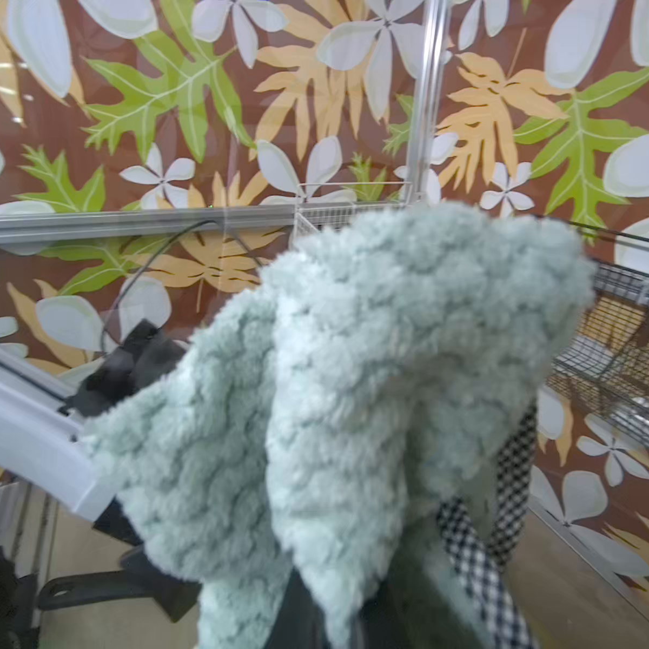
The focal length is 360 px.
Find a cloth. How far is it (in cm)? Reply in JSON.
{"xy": [351, 393], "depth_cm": 6.3}
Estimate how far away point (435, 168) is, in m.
0.749
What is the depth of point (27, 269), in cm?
52.0
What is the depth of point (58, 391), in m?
0.255
